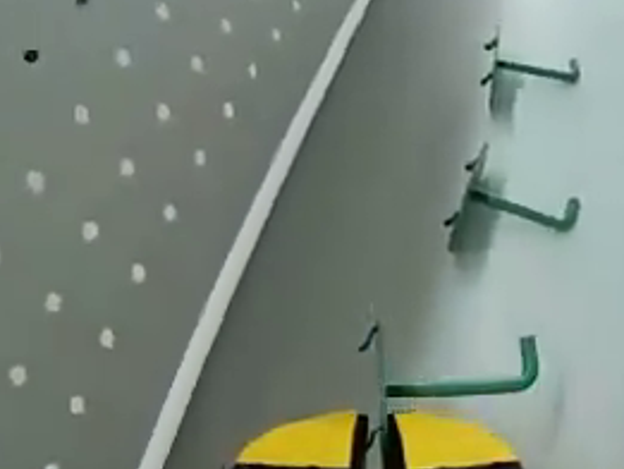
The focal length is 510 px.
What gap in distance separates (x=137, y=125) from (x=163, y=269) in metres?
0.05

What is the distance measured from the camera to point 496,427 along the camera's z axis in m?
0.14

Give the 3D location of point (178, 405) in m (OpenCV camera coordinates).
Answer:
(-0.054, 0.068, 0.189)

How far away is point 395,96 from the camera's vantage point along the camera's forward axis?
242mm

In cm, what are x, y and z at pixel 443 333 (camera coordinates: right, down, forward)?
(4.4, 3.5, 16.8)

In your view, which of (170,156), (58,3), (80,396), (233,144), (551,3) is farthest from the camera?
(551,3)

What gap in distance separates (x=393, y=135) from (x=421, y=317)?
3.62 inches

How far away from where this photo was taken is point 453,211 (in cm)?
19.3

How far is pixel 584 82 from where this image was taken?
0.20 meters

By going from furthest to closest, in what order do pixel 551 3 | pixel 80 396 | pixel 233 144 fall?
pixel 551 3 > pixel 233 144 > pixel 80 396

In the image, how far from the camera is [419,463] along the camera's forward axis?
0.272 ft

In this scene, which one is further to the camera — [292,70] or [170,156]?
[292,70]

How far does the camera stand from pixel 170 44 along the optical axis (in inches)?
6.74

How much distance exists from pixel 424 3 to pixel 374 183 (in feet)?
0.46

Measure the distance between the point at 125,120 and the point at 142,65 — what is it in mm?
20

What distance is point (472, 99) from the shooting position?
220mm

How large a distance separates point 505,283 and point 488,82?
0.320ft

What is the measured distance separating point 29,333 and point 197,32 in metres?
0.12

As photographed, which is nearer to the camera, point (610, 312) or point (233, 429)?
point (610, 312)

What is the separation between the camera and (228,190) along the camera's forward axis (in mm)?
211

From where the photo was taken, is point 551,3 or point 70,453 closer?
point 70,453

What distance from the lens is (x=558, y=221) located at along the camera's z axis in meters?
0.17

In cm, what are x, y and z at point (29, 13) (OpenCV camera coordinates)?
(-8.3, -6.0, 11.9)
